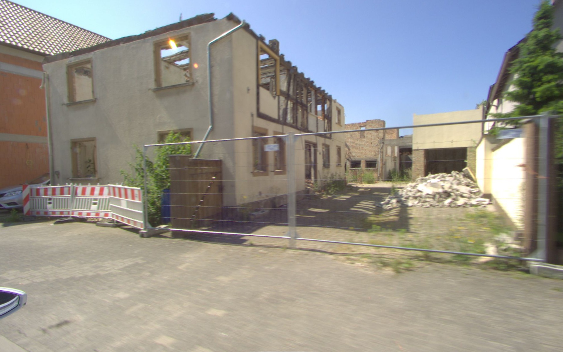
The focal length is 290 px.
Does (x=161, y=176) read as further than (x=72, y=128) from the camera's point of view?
No

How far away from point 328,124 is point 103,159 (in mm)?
11646

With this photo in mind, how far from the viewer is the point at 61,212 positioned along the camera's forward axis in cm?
930

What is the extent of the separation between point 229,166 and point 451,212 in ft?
22.3

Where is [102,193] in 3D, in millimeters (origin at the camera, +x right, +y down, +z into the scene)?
(-5373, 337, 8621)

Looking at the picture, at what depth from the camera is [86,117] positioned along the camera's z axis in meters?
9.95

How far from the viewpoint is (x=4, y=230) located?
7893 millimetres

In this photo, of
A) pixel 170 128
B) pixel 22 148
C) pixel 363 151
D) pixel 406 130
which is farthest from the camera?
pixel 363 151

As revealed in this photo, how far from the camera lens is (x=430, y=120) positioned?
63.5 ft

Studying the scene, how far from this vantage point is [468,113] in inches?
716

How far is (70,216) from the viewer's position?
979 centimetres

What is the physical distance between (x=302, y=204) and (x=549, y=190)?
25.2ft

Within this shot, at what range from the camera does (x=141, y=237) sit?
6.40 m

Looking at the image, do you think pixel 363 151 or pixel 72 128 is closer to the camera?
pixel 72 128

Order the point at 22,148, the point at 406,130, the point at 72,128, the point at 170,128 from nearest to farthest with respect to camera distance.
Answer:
the point at 406,130, the point at 170,128, the point at 72,128, the point at 22,148

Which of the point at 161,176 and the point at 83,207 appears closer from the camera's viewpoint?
the point at 161,176

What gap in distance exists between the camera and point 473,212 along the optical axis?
867 cm

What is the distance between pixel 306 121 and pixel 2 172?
13672mm

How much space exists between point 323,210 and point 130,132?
6810 millimetres

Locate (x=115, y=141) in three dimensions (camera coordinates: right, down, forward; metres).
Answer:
(-5.44, -1.25, 9.40)

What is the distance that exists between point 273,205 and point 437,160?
22448 millimetres

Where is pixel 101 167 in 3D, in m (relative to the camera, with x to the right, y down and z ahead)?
(-6.12, -0.47, 9.74)

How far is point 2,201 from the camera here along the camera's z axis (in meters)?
10.5
